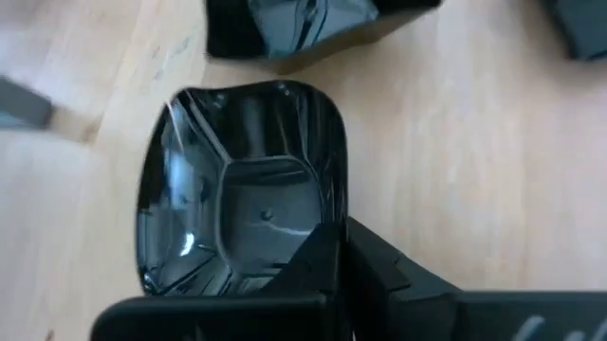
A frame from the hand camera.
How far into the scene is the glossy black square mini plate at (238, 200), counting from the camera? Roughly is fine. 118 mm
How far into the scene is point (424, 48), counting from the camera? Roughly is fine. 134 mm
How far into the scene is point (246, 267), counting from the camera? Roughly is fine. 111 mm
